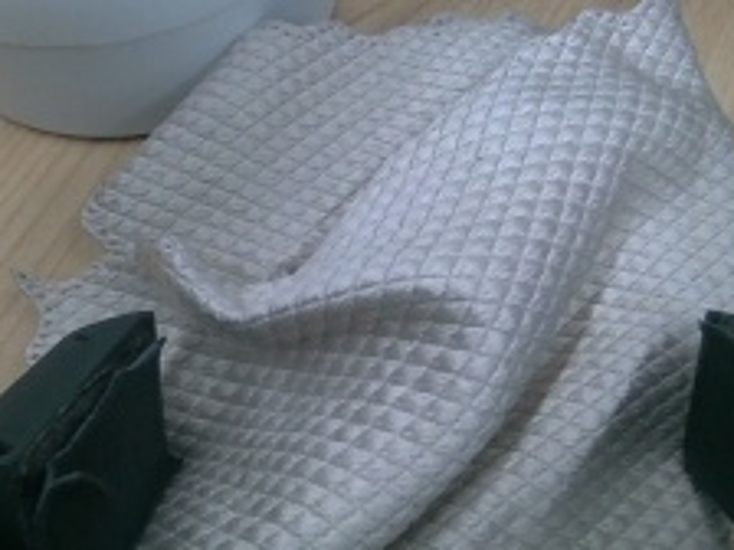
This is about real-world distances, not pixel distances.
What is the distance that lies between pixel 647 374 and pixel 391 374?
3.4 cm

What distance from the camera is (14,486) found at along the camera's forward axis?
0.185 feet

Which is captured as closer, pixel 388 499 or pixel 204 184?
pixel 388 499

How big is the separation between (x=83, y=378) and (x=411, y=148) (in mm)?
49

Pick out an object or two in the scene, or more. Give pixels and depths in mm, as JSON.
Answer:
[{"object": "cloth", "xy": [444, 329], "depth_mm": 76}]

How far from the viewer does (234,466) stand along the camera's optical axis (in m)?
0.079

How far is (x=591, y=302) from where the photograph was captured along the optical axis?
9.1cm

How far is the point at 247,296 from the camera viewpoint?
0.284ft

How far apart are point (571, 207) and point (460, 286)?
1.8 centimetres

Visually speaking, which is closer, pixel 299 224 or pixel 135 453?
pixel 135 453

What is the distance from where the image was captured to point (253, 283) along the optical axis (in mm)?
95

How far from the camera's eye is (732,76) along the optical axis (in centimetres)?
14.5

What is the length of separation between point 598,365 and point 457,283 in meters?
0.024

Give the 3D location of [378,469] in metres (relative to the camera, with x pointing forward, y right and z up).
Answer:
(0.072, 0.001, -0.020)

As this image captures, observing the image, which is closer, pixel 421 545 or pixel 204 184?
pixel 421 545

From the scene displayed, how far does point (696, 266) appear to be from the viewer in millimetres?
95

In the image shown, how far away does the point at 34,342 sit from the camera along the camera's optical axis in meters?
0.109

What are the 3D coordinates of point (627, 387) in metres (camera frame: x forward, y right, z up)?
(0.087, 0.032, -0.014)
